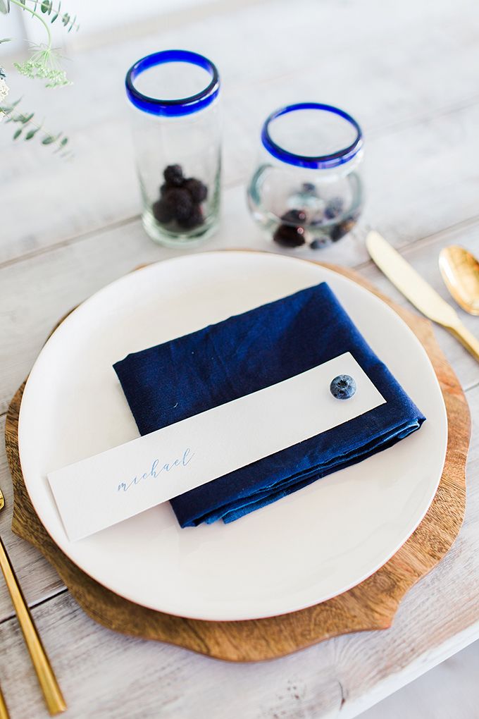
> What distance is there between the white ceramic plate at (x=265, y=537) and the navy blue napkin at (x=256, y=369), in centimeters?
11.3 cm
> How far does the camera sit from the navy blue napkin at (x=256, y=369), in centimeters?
I'd estimate 62.4 cm.
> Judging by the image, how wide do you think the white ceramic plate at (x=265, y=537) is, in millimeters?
245 mm or so.
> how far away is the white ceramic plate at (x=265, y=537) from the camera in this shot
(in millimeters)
That's 565 mm.
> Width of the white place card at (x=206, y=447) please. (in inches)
The white place card at (x=206, y=447): about 1.5 in.
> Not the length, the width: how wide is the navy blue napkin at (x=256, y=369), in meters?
About 0.171 m, judging by the image.
